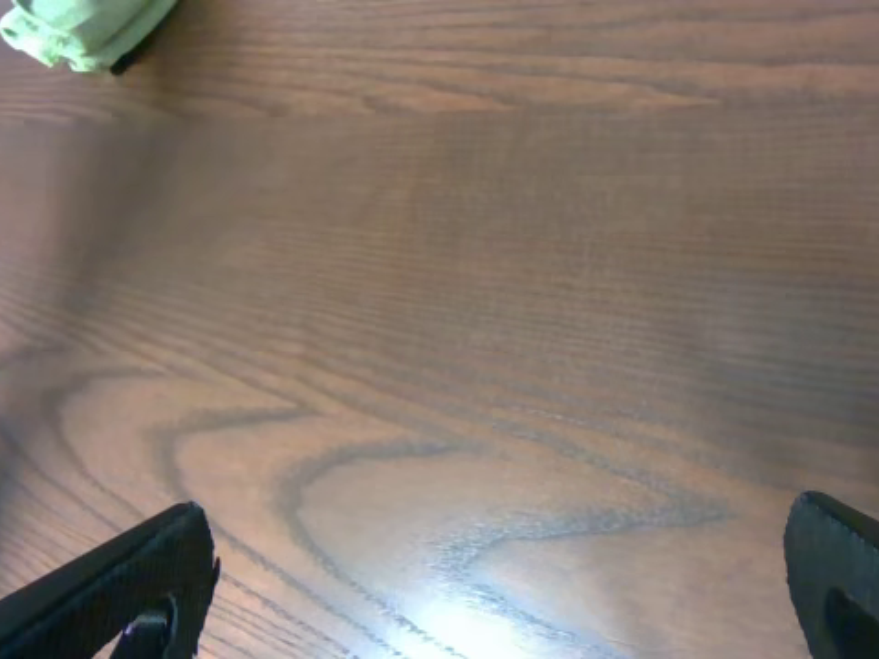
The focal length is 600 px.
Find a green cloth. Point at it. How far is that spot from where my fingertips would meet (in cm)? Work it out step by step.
Where the fingertips would meet: pixel (485, 545), depth ≈ 9.5 cm
Green cloth: pixel (79, 33), depth ≈ 44.9 cm
Ahead = object depth - fingertip depth = 44.9 - 9.5 = 35.4 cm
Right of the fingertips ≈ -31.1 cm
Down from the fingertips ≈ -25.9 cm
Distance = √(ahead² + right² + down²) = √(35.4² + (-31.1)² + (-25.9)²) = 53.8 cm
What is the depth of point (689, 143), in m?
0.273
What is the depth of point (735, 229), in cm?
25.2
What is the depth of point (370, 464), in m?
0.281
